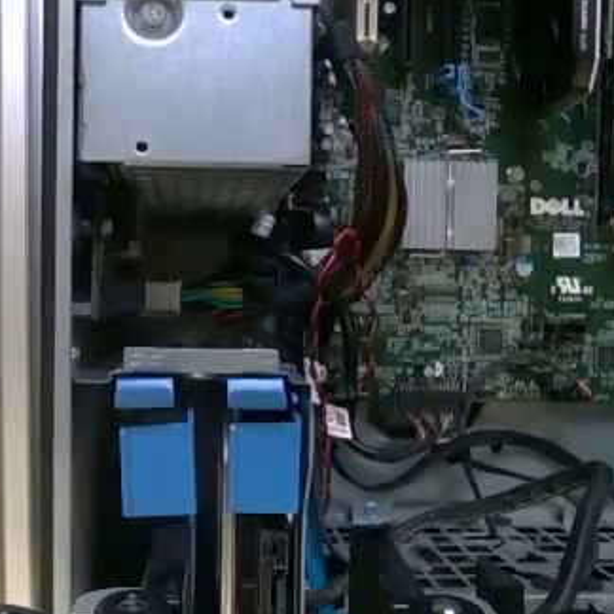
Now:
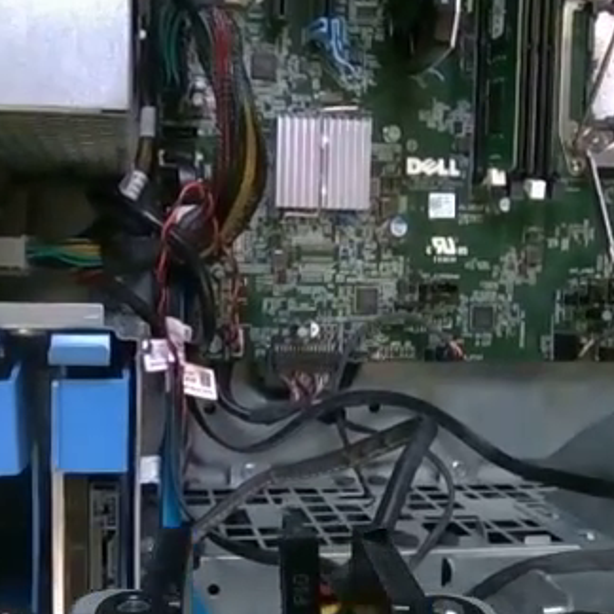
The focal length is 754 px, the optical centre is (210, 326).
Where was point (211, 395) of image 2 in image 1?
[346, 434]
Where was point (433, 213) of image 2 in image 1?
[557, 252]
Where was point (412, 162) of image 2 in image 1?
[536, 202]
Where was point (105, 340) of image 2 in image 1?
[279, 384]
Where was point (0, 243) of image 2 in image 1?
[161, 288]
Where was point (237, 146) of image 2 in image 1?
[379, 192]
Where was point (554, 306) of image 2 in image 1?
out of view
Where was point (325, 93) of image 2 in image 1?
[448, 136]
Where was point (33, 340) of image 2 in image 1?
[205, 383]
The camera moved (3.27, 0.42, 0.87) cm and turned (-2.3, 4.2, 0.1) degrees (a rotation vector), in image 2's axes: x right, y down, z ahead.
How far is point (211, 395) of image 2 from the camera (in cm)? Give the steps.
Match in image 1: (346, 434)
Lens distortion: small
Corrected for the turn = (346, 434) rotated by (2.3, -4.2, -0.1) degrees = (289, 402)
Disparity in x = 289 - 211 = 78 px
Pixels from centre = 289 - 210 = 79 px
Depth = (focal length × move right - pixels from centre × move ahead) / disparity = (754 × 3.27 - 79 × 0.87) / 78 = (2465.58 - 68.73) / 78 = 2396.85 / 78 = 30.7 cm
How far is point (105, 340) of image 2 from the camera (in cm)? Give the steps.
Match in image 1: (279, 384)
Lens distortion: small
Corrected for the turn = (279, 384) rotated by (2.3, -4.2, -0.1) degrees = (224, 353)
Disparity in x = 224 - 105 = 119 px
Pixels from centre = 224 - 210 = 14 px
Depth = (focal length × move right - pixels from centre × move ahead) / disparity = (754 × 3.27 - 14 × 0.87) / 119 = (2465.58 - 12.18) / 119 = 2453.4 / 119 = 20.6 cm
